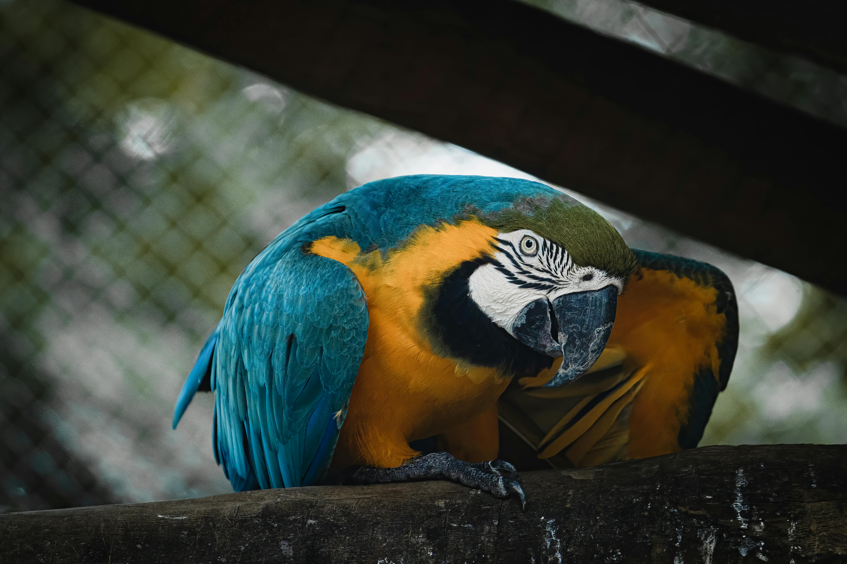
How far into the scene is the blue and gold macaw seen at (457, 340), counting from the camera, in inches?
Around 21.1 in.
